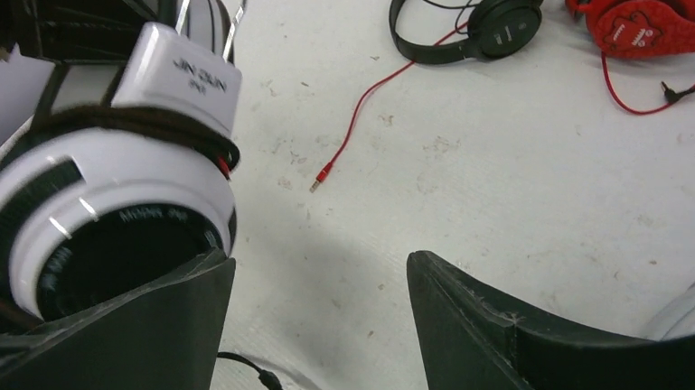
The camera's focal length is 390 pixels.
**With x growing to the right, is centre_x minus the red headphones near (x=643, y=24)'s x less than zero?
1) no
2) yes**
2

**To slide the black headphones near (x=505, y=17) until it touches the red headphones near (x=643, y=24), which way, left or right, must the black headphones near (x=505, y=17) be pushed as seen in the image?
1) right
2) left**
1

